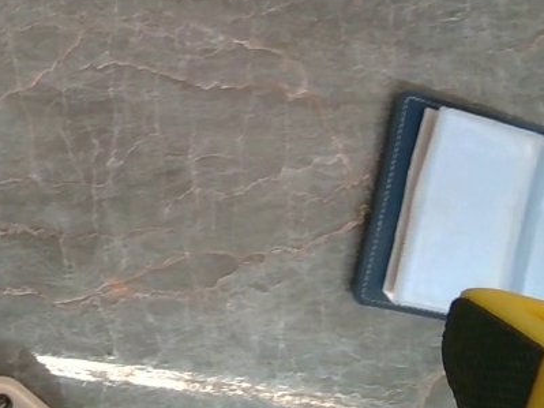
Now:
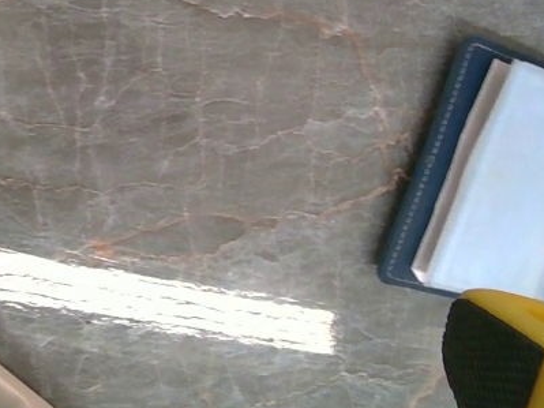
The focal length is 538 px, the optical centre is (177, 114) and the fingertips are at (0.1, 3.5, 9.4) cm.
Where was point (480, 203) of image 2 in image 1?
[432, 229]
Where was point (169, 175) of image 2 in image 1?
[170, 220]
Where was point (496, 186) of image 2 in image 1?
[445, 214]
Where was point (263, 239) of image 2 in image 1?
[254, 272]
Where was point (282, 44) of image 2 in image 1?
[255, 107]
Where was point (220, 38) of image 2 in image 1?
[204, 106]
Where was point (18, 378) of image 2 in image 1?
out of view
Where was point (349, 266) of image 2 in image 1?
[332, 294]
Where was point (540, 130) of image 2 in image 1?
[475, 164]
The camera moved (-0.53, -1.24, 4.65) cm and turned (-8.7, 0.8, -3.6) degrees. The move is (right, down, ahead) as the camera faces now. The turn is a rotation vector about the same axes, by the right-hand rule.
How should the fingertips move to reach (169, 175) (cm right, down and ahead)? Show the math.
Same point in image 1: (170, 220)
Lens distortion: small
Without the rotation = (170, 220) rotated by (8.7, -0.8, 3.6) degrees = (159, 136)
Disparity in y = 136 - 175 = -39 px
Pixels from centre = 136 - 114 = 22 px
Depth = (focal length · move down - pixels from centre · move ahead) / disparity = (538 · (-1.24) - 22 · 4.65) / (-39) = (-667.12 - 102.3) / (-39) = -769.42 / (-39) = 19.7 cm
Right of the camera = (x - centre x) · depth / focal length = (169 - 177) · 19.7 / 538 = -0.3 cm
Down from the camera = (y - centre y) · depth / focal length = (175 - 114) · 19.7 / 538 = 2.2 cm
Offset = (right, down, depth) - fingertips = (-0.3, 2.2, 19.7) - (0.1, 3.5, 9.4) = (-0.4, -1.3, 10.3) cm
Between the fingers? no
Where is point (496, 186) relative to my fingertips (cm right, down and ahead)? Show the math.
Same point in image 1: (445, 214)
Lens distortion: small
Without the rotation = (445, 214) rotated by (8.7, -0.8, 3.6) degrees = (427, 147)
Disparity in x = 427 - 496 = -69 px
Pixels from centre = 427 - 177 = 250 px
Depth = (focal length · move right - pixels from centre · move ahead) / disparity = (538 · (-0.53) - 250 · 4.65) / (-69) = (-285.14 - 1162.5) / (-69) = -1447.64 / (-69) = 21.0 cm
Right of the camera = (x - centre x) · depth / focal length = (496 - 177) · 21.0 / 538 = 12.5 cm
Down from the camera = (y - centre y) · depth / focal length = (186 - 114) · 21.0 / 538 = 2.8 cm
Offset = (right, down, depth) - fingertips = (12.5, 2.8, 21.0) - (0.1, 3.5, 9.4) = (12.4, -0.7, 11.6) cm
Between the fingers? no
